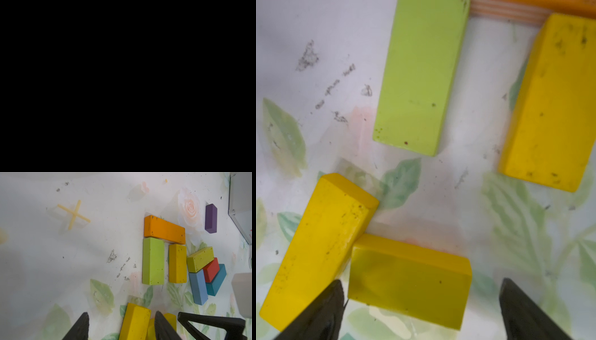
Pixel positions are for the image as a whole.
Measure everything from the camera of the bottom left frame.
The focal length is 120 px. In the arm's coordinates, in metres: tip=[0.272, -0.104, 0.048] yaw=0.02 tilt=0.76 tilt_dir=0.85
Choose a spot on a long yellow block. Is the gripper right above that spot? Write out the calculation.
Long yellow block: pixel (131, 333)
Where the gripper would land: (101, 302)
Error right in the picture ~ 0.031 m
Error up in the picture ~ -0.035 m
Picture right, in the arm's axes = (cos(yaw), sin(yaw)) = (cos(0.02), sin(0.02)) = (1.000, 0.020)
Picture up, in the arm's axes = (-sin(yaw), cos(yaw)) = (-0.020, 1.000)
Move = error right * picture right + error up * picture up = 0.031 * (1.000, 0.020) + (-0.035) * (-0.020, 1.000) = (0.032, -0.034) m
New position = tip + move = (0.272, -0.104) + (0.032, -0.034) = (0.304, -0.138) m
Distance to move = sqrt(0.032**2 + (-0.034)**2) = 0.047 m
Lined up (within 0.02 m)? 0.047 >= 0.02, so no
